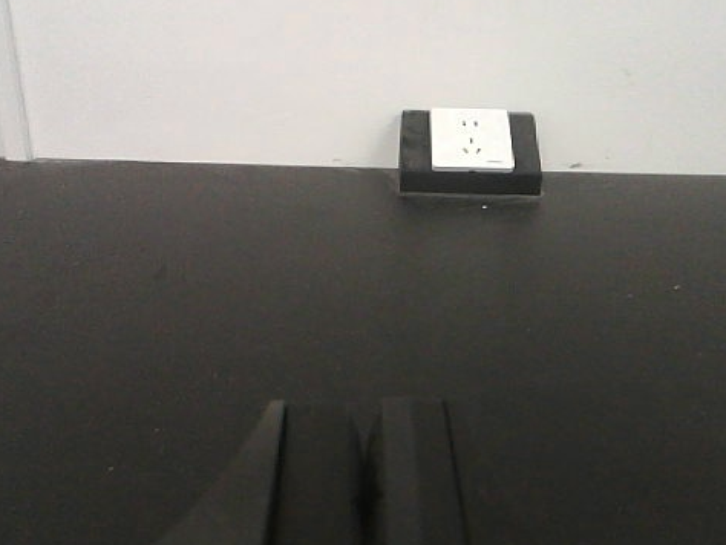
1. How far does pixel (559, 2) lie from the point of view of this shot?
Approximately 76.9 centimetres
